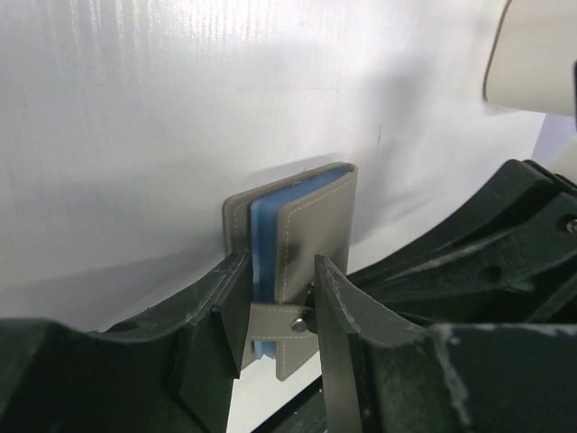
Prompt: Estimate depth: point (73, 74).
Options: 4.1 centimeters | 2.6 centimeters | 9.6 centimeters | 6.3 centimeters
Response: 9.6 centimeters

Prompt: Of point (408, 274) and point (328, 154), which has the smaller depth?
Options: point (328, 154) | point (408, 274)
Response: point (408, 274)

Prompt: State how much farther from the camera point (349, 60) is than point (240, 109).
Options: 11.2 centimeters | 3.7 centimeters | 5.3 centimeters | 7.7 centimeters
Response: 3.7 centimeters

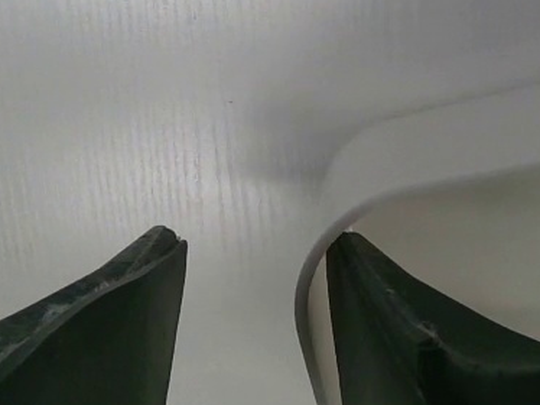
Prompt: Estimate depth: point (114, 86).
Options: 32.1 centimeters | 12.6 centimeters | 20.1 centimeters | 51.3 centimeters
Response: 20.1 centimeters

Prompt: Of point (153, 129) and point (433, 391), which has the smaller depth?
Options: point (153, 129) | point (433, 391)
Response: point (433, 391)

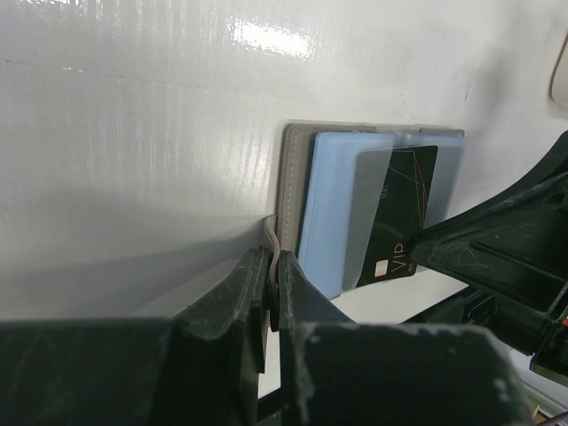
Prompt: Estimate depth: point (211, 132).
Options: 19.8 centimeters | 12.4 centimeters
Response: 12.4 centimeters

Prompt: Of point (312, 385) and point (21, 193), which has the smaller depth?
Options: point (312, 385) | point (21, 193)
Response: point (312, 385)

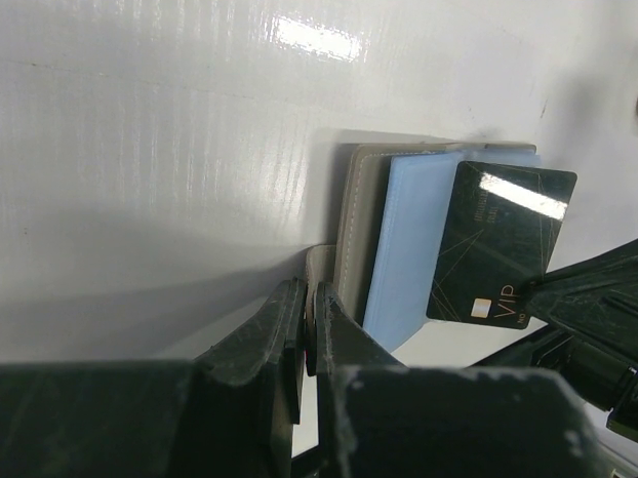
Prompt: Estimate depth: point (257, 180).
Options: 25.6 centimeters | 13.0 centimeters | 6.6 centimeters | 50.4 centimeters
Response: 13.0 centimeters

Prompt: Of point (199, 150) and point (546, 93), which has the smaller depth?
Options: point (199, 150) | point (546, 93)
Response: point (199, 150)

